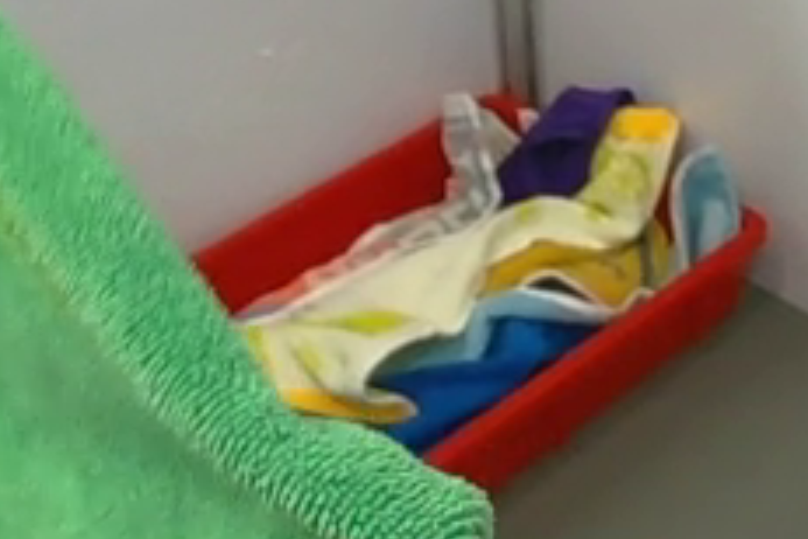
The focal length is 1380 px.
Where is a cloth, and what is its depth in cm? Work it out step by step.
Position in the image: (554, 159)
Edge pixels: (525, 198), (605, 92)
Size in the image = √((605 - 525)² + (198 - 92)²) = 133 px
Physical size ≈ 10.1 cm
Depth = focal length × physical size / size in the image = 1380 × 10.1 / 133 = 104.8 cm
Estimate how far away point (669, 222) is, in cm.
102.5
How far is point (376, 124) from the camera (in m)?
1.075
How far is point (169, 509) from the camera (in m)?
0.172
